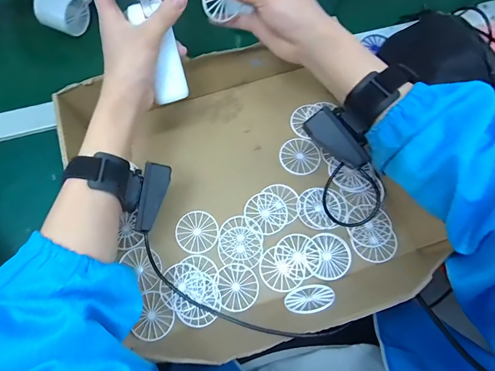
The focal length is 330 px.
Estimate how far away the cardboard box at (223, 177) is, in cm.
37.7
